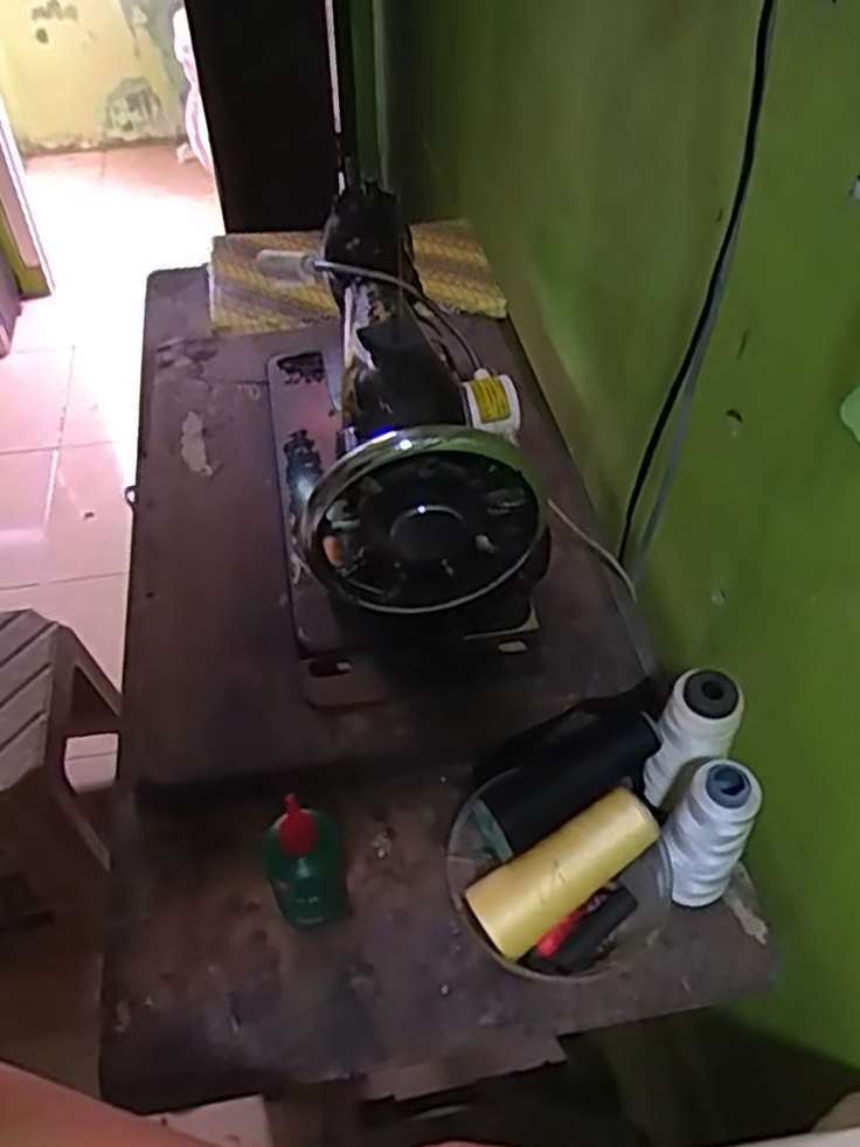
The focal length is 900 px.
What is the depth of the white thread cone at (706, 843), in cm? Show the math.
Edges: (739, 763), (675, 904)
Physical size: about 8.6 cm
Size in the image = sqrt((739 - 675)^2 + (904 - 763)^2) = 155 px
Distance = focal length * physical size / size in the image = 900 * 8.6 / 155 = 49.9 cm
